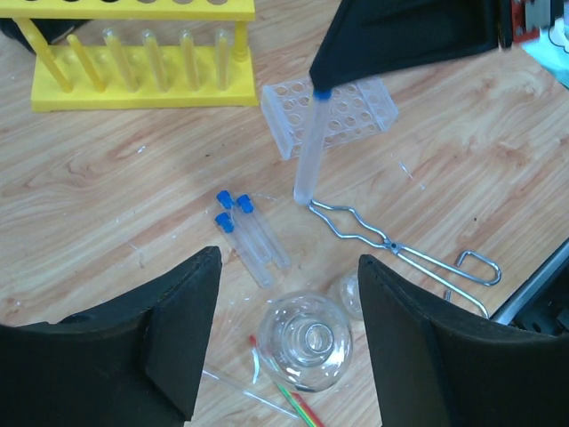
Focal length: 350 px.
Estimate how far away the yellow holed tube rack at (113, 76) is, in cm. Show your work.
Real size ≈ 20.8 cm
Opposite edges: (37, 55), (249, 49)
Size in the image = √((249 - 37)² + (55 - 49)²) = 212 px
Distance = focal length · real size / size in the image = 350 · 20.8 / 212 = 34.3 cm
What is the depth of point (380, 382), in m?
0.110
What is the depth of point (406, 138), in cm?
41.3
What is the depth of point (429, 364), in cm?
7.3
